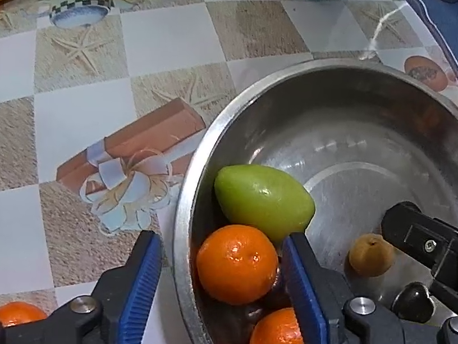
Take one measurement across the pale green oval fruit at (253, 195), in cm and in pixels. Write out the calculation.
Physical size ≈ 5.4 cm
Opposite edges: (215, 177), (310, 222)
Size in pixels = √((310 - 215)² + (222 - 177)²) = 105 px
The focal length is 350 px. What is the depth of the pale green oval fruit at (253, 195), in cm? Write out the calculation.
Distance = focal length × physical size / size in pixels = 350 × 5.4 / 105 = 18.0 cm
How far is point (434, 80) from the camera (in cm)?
26.5
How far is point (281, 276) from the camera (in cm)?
16.3
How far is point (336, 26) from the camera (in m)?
0.27
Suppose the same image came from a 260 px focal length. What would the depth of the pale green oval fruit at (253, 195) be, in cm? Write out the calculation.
Distance = focal length × physical size / size in pixels = 260 × 5.4 / 105 = 13.4 cm
